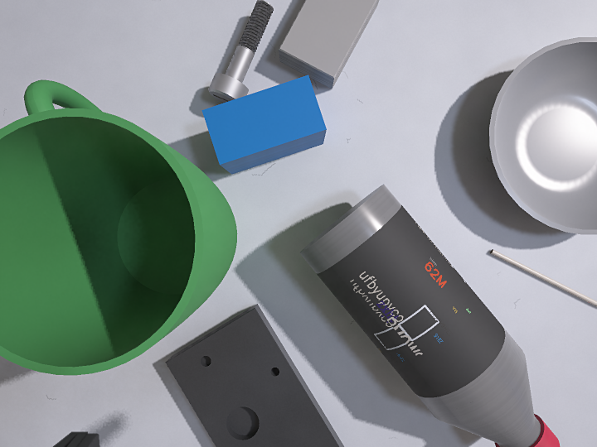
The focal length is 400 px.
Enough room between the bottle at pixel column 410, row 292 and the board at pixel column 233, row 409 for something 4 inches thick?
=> No
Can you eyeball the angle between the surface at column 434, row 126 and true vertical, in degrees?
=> ~90 degrees
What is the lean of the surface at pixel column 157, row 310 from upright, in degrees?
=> ~6 degrees
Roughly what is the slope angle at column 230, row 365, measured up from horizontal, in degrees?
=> ~0 degrees
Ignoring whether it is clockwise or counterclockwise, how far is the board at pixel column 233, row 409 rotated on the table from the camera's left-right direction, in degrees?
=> ~59 degrees
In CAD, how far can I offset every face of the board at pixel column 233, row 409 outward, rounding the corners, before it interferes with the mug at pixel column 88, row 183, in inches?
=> ~1 inch
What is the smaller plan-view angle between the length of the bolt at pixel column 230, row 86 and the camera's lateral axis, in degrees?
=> ~67 degrees
